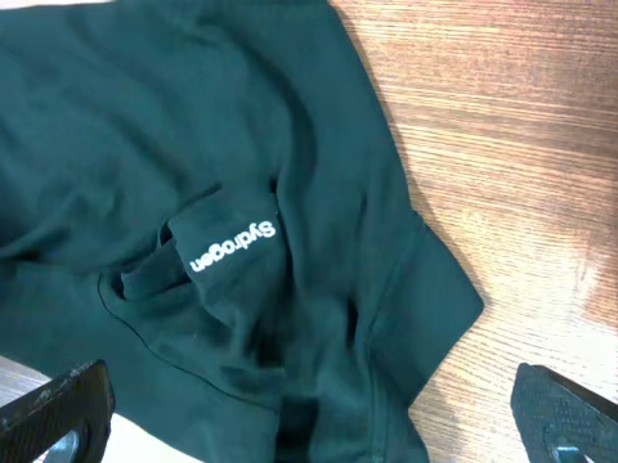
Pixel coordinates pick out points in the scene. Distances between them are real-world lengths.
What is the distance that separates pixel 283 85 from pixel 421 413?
23.0 cm

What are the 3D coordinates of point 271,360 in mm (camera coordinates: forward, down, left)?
(274, 85, 25)

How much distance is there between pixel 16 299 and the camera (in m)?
0.329

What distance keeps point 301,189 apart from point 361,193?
3.9 cm

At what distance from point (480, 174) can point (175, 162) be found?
0.689 ft

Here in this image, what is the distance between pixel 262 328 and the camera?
276 mm

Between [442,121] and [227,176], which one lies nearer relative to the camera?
[442,121]

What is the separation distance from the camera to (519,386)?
92 mm

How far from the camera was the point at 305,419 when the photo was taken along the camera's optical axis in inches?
10.46

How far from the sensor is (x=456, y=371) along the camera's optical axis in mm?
246

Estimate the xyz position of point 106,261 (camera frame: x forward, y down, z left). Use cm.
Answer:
(31.6, 2.3, 15.1)

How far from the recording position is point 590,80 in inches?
9.40

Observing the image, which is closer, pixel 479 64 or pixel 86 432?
pixel 86 432

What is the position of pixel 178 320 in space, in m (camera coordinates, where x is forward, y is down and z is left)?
(0.293, 0.062, 0.090)

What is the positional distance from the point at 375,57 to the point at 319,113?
5.2cm

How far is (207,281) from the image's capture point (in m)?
0.263

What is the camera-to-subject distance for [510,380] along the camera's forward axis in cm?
23.7

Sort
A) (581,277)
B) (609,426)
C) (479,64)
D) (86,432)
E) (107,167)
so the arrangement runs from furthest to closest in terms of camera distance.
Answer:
(107,167) > (479,64) > (581,277) > (86,432) > (609,426)

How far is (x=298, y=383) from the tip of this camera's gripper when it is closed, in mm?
185

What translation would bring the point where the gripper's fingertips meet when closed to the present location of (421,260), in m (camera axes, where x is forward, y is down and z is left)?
(0.160, -0.017, -0.067)

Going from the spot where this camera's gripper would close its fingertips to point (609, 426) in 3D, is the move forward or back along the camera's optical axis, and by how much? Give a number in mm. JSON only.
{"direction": "back", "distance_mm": 30}

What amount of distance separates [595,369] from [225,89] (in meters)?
0.292

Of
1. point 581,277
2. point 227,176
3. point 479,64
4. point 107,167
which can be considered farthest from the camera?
point 107,167

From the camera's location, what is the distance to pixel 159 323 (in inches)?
11.67

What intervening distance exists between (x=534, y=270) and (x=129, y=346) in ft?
0.900

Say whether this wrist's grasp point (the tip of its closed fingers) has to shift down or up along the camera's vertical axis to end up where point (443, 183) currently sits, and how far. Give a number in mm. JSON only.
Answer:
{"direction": "up", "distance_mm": 65}

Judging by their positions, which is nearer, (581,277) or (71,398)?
(71,398)
